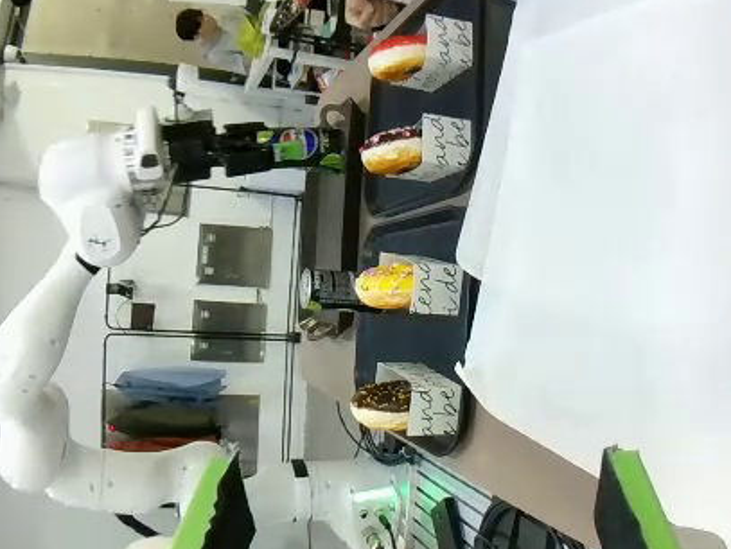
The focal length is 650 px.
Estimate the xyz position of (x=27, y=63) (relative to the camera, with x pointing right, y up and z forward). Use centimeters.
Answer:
(-214.3, 133.5, 363.2)

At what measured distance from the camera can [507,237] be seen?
0.476 m

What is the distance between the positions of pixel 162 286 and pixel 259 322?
0.721m

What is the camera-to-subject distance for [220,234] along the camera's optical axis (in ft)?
14.383

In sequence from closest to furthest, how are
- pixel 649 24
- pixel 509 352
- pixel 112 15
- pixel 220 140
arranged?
pixel 649 24
pixel 509 352
pixel 220 140
pixel 112 15

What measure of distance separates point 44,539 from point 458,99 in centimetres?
421.0

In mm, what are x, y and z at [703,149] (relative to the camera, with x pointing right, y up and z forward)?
(184, 69, 323)

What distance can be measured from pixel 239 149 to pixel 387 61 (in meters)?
0.226

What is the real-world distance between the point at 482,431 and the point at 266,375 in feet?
13.553

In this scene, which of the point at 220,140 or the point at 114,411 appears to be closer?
the point at 220,140

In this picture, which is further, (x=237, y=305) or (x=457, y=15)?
(x=237, y=305)

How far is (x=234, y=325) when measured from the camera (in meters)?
4.495

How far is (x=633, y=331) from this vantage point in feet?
1.220

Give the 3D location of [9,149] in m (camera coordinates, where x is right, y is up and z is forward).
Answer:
(-2.259, 0.795, 3.698)

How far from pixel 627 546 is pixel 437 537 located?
93.0cm

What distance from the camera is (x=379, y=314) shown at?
0.758 metres

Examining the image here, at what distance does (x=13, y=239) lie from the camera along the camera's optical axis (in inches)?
148.22

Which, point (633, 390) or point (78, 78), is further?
point (78, 78)

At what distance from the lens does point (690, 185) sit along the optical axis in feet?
1.092

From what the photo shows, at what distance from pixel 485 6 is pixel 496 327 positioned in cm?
29.1

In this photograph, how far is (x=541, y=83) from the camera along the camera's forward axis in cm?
45.4

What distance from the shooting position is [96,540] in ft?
12.292

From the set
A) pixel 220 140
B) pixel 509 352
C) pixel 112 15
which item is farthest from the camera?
pixel 112 15
